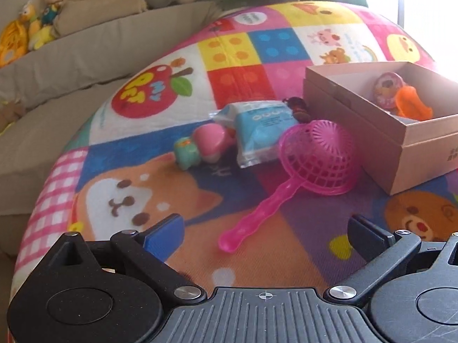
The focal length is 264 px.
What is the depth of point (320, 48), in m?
0.498
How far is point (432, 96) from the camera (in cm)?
33.9
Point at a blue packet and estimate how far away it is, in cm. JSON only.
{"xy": [260, 126], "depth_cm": 25.6}
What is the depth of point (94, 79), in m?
0.970
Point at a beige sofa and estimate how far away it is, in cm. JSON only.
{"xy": [53, 68], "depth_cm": 88.5}
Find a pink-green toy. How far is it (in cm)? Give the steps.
Location: (202, 146)
Edges: (177, 163), (228, 131)
Size in pixels = √((228 − 177)² + (163 − 131)²) = 60 px
Physical size ≈ 6.4 cm
Distance from the camera = focal length × physical size / size in pixels = 264 × 6.4 / 60 = 28.2 cm
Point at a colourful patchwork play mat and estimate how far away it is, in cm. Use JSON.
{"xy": [141, 174], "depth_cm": 27.0}
